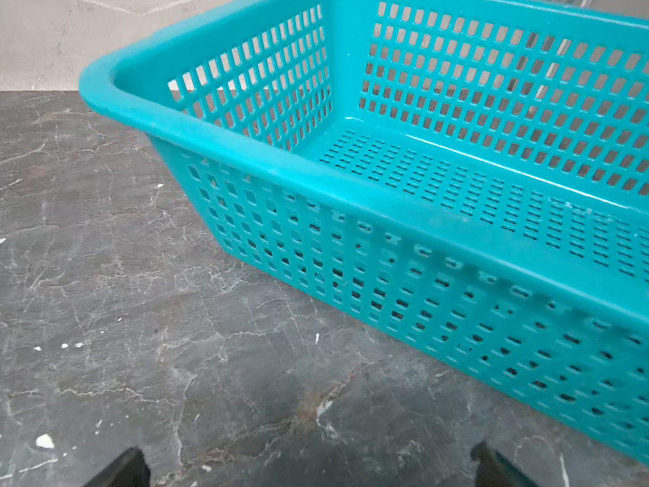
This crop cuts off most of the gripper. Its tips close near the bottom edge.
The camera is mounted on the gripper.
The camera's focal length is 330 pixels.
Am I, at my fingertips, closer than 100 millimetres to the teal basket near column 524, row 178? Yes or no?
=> no
